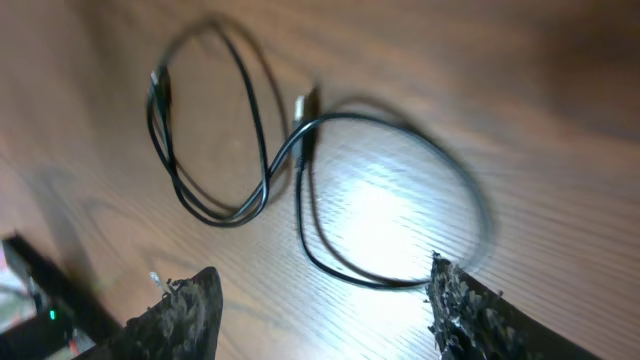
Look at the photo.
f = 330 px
From the lens, point (577, 233) is about 142 millimeters away.
From the viewpoint of this photo, point (515, 177) is 148 millimeters away.
Of the pair point (383, 289) and point (201, 195), the one farther out is point (201, 195).
As for point (509, 214) and point (268, 238), the farther away is point (268, 238).
The image puts point (332, 209) at a depth of 204 millimeters.
